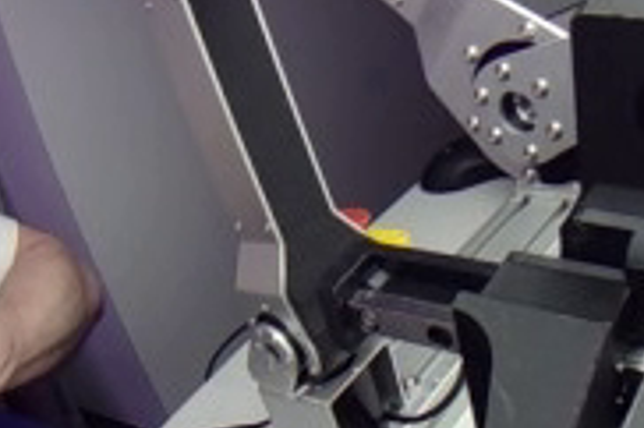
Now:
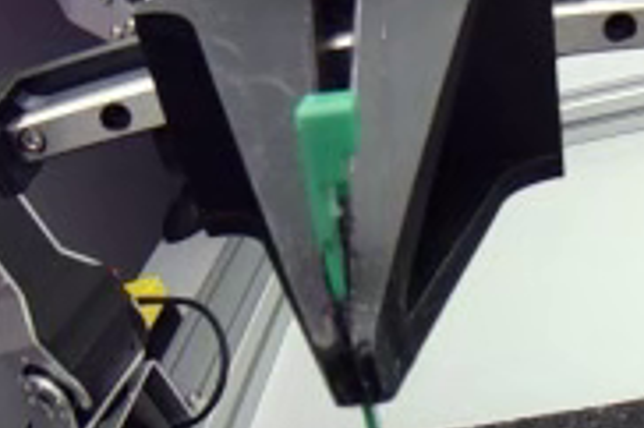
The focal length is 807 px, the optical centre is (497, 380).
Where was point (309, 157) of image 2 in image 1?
moved
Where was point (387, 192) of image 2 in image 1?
moved
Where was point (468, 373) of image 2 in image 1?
out of view
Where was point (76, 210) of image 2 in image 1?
[334, 103]
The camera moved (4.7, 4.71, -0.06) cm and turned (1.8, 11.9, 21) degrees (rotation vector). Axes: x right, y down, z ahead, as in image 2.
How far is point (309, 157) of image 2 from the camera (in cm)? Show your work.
In image 1: it moved, so can't triangulate
Depth by eye ≈ 7.3 cm
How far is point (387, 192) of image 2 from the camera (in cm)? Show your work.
In image 1: it moved, so can't triangulate
Depth by eye ≈ 8.8 cm
